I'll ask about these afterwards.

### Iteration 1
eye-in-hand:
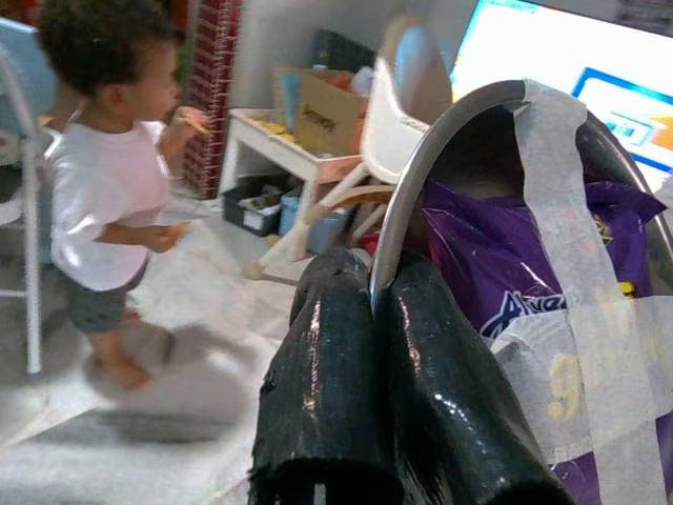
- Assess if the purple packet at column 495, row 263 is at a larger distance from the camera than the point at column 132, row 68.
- no
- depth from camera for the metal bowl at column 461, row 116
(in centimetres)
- The depth is 10.5 cm.
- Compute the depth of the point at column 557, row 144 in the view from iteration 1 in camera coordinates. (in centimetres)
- The camera is 12.8 cm from the point at column 557, row 144 in the view from iteration 1.

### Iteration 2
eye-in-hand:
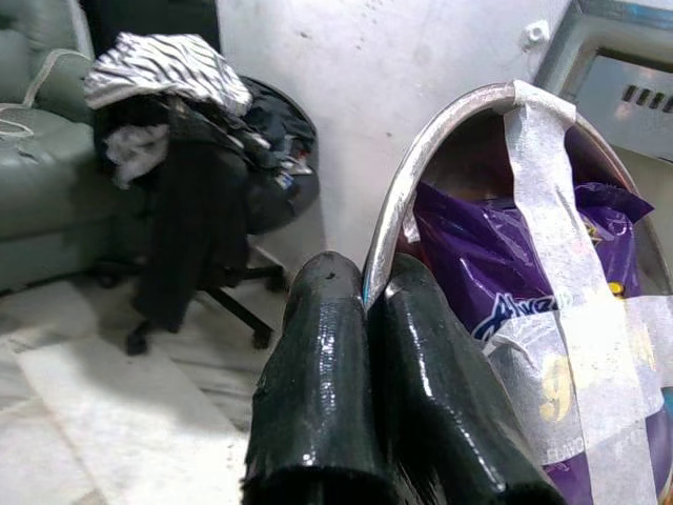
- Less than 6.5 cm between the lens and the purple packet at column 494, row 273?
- no
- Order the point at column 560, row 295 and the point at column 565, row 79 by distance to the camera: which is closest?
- The point at column 560, row 295 is nearer.
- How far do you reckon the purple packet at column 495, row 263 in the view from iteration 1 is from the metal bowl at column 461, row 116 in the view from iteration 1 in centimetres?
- Looks like 3.9 cm.
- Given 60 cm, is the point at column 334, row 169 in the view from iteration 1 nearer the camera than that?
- no
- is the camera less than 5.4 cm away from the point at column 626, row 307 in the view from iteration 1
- no
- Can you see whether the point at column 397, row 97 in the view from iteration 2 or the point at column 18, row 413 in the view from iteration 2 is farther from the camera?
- the point at column 397, row 97 in the view from iteration 2
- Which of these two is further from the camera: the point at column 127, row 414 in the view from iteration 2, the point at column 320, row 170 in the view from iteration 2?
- Probably the point at column 320, row 170 in the view from iteration 2.
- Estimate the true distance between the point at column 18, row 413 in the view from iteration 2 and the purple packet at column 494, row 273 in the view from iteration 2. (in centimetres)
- 109.5 cm or so.
